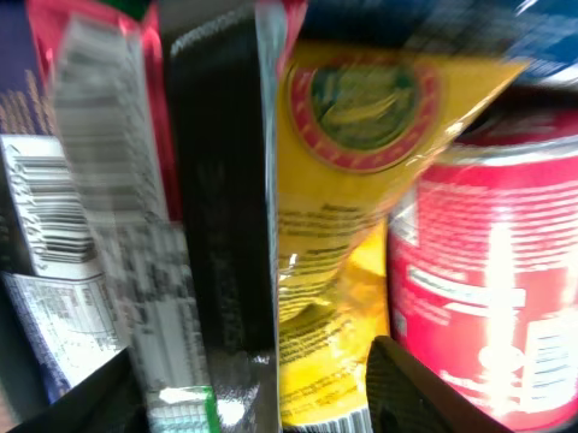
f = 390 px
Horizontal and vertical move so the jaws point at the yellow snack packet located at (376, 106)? 2.2 centimeters right; 5.9 centimeters up
